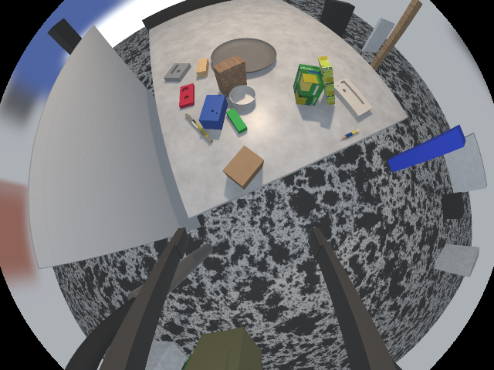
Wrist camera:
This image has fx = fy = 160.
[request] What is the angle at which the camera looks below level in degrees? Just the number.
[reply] 81
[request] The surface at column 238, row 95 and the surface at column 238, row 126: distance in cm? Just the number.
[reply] 11.7
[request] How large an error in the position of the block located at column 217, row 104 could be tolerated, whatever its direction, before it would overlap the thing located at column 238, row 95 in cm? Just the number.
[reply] 1.0
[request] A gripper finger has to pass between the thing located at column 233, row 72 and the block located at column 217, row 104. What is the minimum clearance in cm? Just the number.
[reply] 2.6
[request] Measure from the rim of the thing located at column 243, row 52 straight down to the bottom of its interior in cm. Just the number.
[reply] 2.2
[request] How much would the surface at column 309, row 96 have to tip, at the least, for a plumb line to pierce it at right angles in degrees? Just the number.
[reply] 90
